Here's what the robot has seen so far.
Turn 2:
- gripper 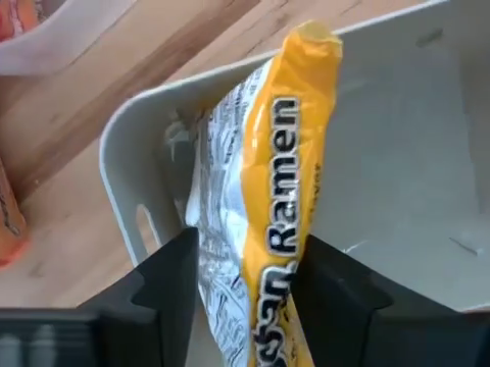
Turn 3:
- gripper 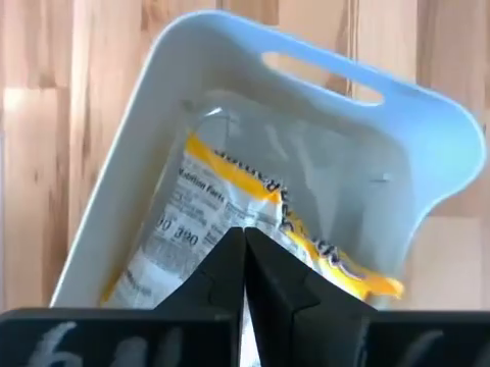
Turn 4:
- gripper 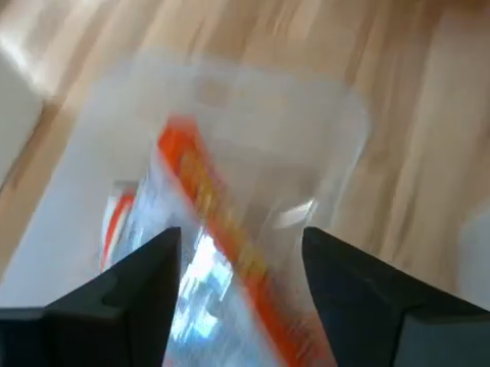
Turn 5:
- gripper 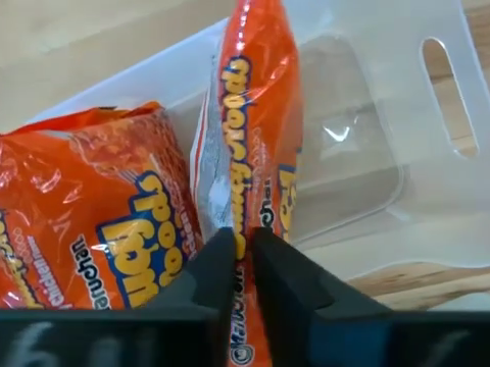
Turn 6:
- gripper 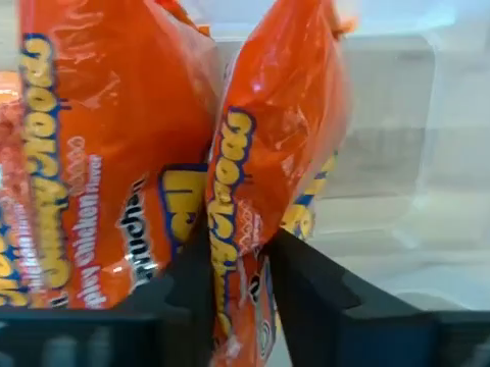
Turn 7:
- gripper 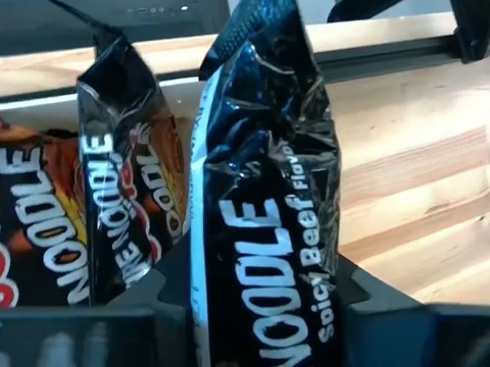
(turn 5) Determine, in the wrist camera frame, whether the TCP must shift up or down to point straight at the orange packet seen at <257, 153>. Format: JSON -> {"answer": "up"}
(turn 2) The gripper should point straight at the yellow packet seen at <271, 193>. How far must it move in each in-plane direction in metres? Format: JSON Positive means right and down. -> {"right_m": 0.002, "down_m": -0.028}
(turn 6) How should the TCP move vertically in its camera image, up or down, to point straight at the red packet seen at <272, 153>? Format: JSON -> {"answer": "up"}
